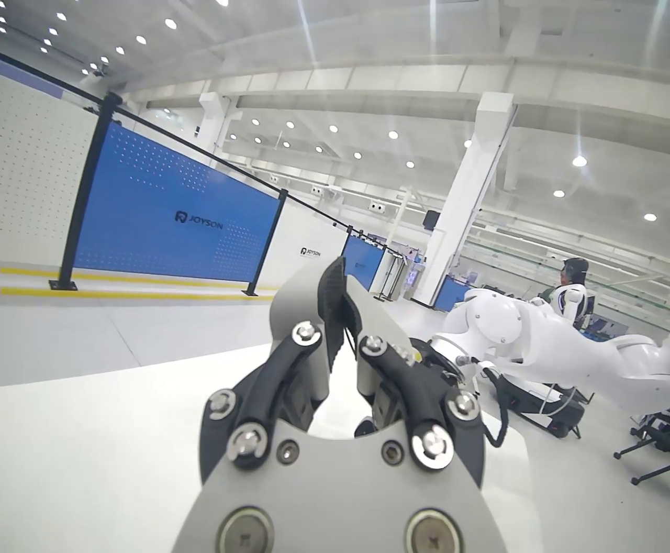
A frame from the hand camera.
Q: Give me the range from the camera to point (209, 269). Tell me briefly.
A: Depth: 2.14 m.
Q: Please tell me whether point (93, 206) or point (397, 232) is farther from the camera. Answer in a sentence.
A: Point (397, 232), it's more distant.
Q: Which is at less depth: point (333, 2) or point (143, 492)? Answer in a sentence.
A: Point (143, 492) is closest.
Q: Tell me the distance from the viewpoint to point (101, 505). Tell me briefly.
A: Approximately 0.19 m.
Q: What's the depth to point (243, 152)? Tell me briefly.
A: Looks like 6.02 m.
